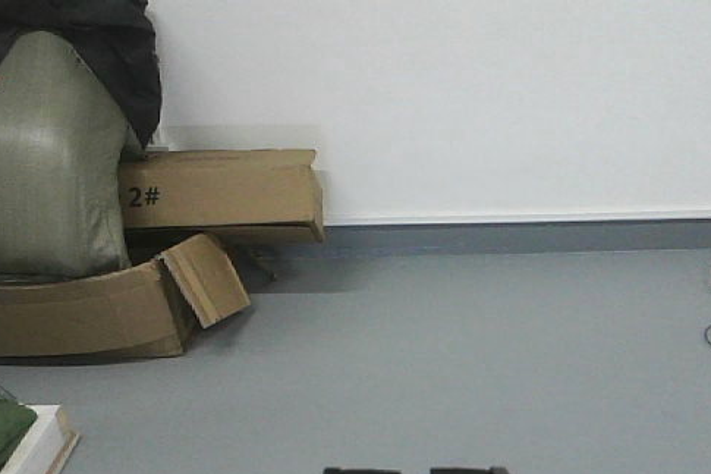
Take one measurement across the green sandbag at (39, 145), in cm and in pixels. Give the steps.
Actual size ≈ 57.7 cm
Edge pixels: (39, 33), (39, 281)
Size in pixels = 281 − 33 = 248 px
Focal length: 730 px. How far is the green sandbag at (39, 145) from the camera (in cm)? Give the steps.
Distance from the camera = focal length × actual size / size in pixels = 730 × 57.7 / 248 = 169.8 cm
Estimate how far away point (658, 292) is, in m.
2.048
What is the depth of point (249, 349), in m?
1.845
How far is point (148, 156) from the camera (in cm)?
203.4
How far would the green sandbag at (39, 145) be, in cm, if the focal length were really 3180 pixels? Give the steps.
Distance from the camera = focal length × actual size / size in pixels = 3180 × 57.7 / 248 = 739.9 cm
